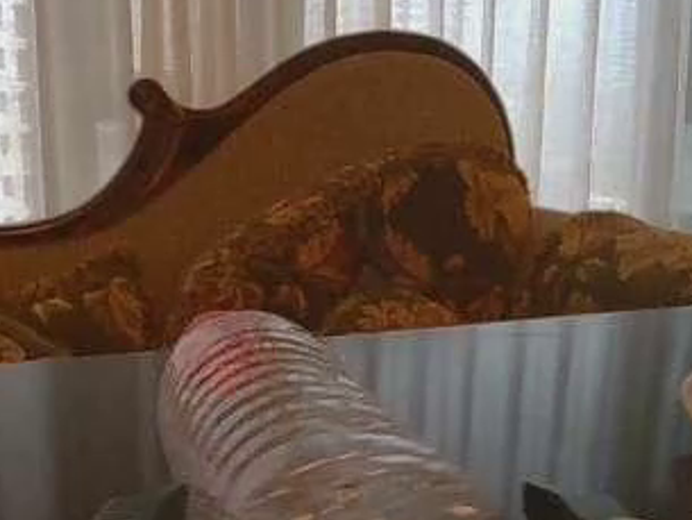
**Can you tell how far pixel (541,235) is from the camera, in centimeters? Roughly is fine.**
169 centimeters.

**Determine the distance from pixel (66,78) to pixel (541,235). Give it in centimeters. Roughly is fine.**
122 centimeters.

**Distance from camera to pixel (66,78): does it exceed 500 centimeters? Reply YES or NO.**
NO.

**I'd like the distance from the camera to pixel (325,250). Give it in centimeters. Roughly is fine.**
155 centimeters.

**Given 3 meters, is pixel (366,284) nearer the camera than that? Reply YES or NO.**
YES.

